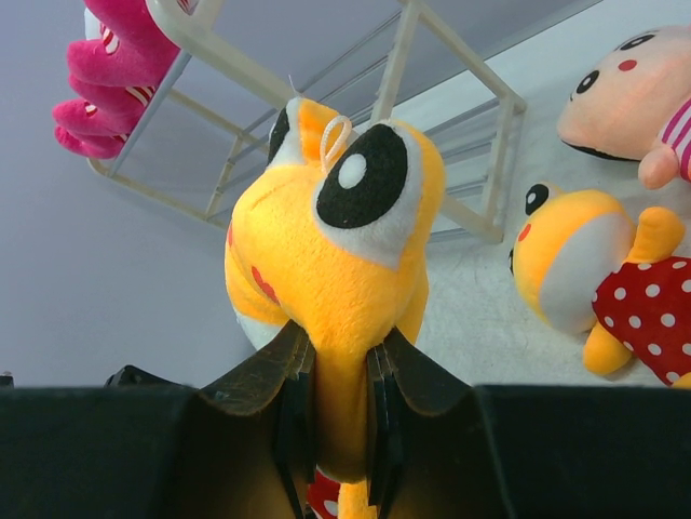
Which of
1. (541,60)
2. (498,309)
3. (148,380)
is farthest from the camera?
(541,60)

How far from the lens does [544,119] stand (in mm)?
479

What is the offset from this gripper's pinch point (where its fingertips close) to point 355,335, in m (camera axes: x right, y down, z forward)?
(0.006, 0.000, -0.046)

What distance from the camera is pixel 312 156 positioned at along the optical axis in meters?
0.142

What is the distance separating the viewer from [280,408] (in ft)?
0.219

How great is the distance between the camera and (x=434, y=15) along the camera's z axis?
16.66 inches

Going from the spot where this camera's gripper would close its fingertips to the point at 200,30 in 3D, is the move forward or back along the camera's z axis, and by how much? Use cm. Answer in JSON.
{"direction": "forward", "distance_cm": 13.3}

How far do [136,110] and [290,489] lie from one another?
0.456 meters

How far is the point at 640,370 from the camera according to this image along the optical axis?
31.2cm

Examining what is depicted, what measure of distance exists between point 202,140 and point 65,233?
0.273 meters

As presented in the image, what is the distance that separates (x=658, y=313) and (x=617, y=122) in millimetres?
150

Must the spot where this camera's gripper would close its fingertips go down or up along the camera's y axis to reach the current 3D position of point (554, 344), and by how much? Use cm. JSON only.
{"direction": "down", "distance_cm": 5.7}

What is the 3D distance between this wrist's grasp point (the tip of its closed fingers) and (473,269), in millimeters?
359

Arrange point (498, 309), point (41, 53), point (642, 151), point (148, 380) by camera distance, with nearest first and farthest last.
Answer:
point (148, 380), point (642, 151), point (498, 309), point (41, 53)

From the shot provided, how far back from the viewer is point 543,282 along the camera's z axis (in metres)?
0.318

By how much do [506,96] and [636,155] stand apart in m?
0.191

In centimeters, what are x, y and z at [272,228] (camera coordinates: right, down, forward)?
(-1.9, -0.8, 11.8)

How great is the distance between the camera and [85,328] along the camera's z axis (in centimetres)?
67.0

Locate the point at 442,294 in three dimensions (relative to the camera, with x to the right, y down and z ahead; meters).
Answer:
(0.116, 0.043, 0.498)

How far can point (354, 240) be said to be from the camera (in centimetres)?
10.7

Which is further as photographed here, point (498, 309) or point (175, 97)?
point (175, 97)

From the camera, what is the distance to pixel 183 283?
763 millimetres

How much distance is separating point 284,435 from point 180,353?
2.503 ft

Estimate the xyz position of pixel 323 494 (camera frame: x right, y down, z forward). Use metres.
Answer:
(-0.010, 0.114, 0.203)

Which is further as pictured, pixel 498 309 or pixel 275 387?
pixel 498 309

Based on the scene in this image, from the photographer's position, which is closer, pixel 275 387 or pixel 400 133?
pixel 275 387

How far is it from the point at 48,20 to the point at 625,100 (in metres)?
0.797
